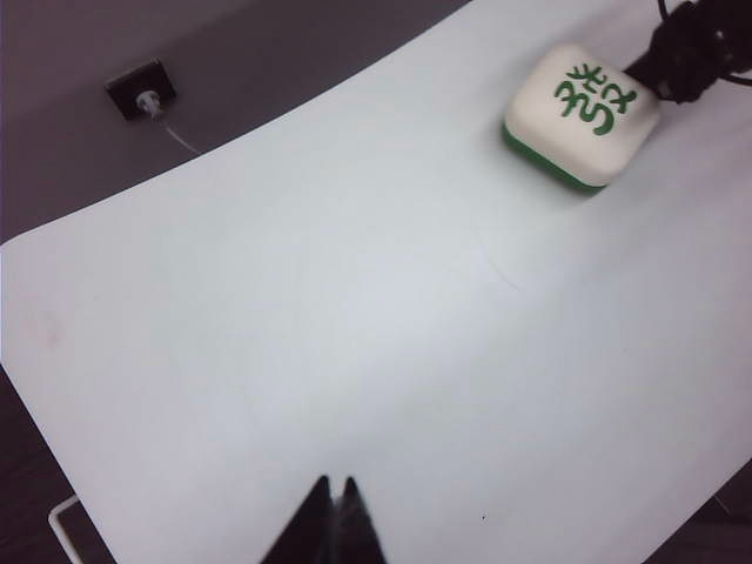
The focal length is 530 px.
My fingers vs the foam mahjong at [582, 115]: how far apart, left to right?
15.8 cm to the right
How far is the foam mahjong at [582, 115] beyond where the jaws currently end, along the gripper axis?
36.5 cm
